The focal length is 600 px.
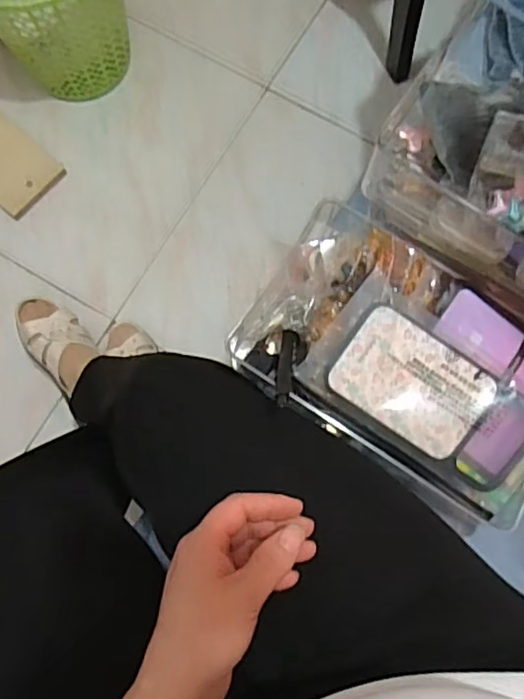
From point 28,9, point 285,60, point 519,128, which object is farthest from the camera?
point 285,60

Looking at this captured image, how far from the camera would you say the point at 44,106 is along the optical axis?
111.8cm

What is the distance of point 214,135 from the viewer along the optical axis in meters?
1.08

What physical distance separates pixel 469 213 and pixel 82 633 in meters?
0.45

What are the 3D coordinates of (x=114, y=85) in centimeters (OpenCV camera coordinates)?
(-26.4, -47.2, 110.2)

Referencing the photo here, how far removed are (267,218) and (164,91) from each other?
1.044 ft

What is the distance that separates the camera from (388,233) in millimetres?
466

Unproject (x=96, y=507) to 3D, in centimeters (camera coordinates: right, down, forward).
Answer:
(-14.9, 14.2, 53.4)

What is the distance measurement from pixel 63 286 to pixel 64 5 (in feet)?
1.36

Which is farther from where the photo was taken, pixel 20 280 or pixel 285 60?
pixel 285 60

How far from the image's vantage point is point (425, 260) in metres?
0.47

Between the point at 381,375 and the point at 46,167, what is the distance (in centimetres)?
85.3

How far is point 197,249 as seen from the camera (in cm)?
102.1

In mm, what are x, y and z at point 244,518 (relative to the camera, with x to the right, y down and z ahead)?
(-11, 105, 369)

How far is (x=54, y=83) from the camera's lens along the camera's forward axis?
1.06 m

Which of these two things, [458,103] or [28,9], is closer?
[458,103]

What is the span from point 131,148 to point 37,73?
0.630 feet

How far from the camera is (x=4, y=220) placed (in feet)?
3.46

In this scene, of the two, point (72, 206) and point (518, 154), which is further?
point (72, 206)

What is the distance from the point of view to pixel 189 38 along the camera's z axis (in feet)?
3.76

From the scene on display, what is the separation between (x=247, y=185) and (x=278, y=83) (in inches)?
8.67

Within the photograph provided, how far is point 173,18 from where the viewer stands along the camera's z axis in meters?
1.16

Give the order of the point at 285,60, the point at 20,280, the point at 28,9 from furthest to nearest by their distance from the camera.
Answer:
the point at 285,60, the point at 20,280, the point at 28,9
